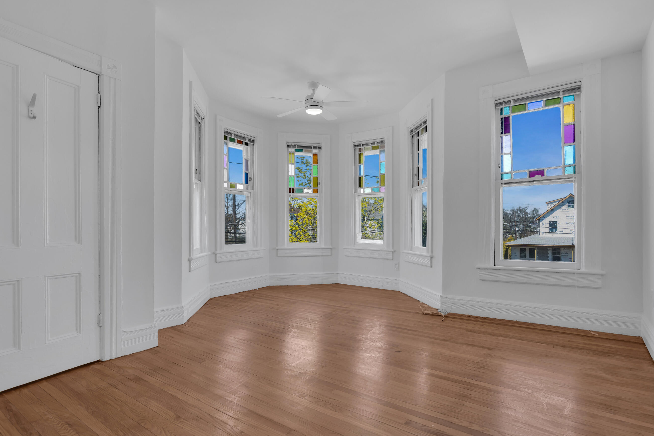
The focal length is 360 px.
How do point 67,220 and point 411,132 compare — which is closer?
point 67,220

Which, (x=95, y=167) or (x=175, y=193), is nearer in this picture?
(x=95, y=167)

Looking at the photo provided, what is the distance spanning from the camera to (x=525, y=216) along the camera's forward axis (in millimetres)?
3859

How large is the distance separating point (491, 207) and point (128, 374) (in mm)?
3757

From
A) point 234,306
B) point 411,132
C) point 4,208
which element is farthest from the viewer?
point 411,132

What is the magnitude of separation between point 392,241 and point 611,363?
3.40m

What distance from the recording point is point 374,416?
75.0 inches

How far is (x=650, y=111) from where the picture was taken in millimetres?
2961

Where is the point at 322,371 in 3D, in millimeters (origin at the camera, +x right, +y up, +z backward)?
(-33, -1107, -2536)

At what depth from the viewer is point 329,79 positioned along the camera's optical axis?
4.57 meters

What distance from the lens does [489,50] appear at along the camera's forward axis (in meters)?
3.81

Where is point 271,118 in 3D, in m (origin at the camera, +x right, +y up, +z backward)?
(-0.94, 1.68, -6.13)

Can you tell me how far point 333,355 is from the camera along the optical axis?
2860 millimetres

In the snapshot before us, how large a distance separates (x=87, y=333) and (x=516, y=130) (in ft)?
14.7

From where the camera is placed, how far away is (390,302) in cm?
481

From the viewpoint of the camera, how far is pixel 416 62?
13.5 ft

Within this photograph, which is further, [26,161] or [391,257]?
[391,257]

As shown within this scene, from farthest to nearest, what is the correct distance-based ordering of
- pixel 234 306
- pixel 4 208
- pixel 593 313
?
pixel 234 306 → pixel 593 313 → pixel 4 208

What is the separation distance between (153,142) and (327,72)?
227cm

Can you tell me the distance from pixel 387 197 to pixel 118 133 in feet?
12.9

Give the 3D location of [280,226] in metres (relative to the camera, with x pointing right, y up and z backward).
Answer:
(-0.80, -0.16, -6.18)

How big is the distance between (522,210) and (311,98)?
113 inches

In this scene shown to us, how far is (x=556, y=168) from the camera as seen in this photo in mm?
3684
